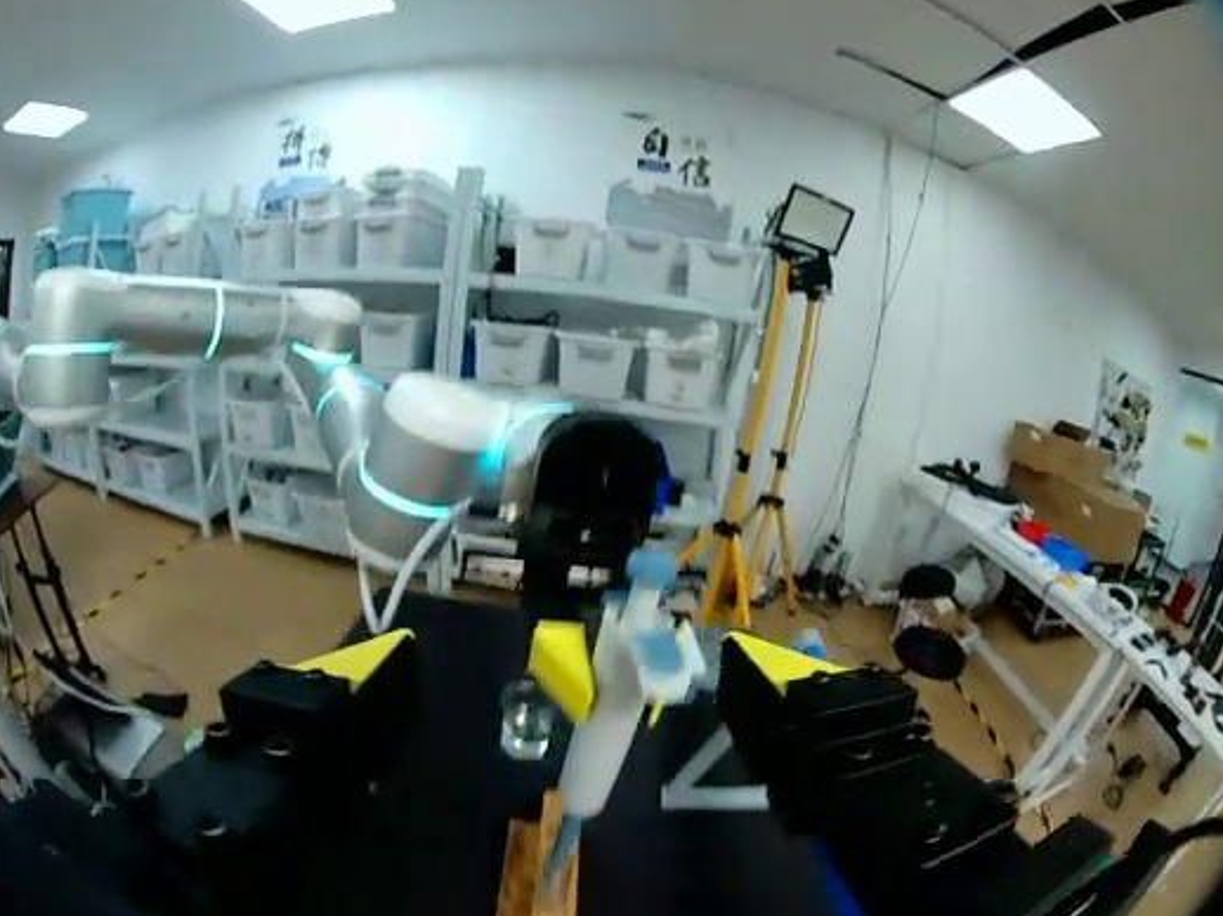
- The white box at (x=591, y=360) — how wide is it in reality?
A. 0.51 m
B. 0.24 m
C. 0.35 m
D. 0.74 m
- B.
- How far is the white box at (x=591, y=360) from where the picture was taken?
A. 0.99 m
B. 5.39 m
C. 3.06 m
D. 1.74 m
- D.
